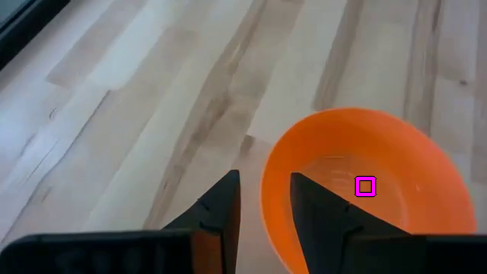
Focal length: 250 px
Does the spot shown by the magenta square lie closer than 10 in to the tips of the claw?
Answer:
Yep
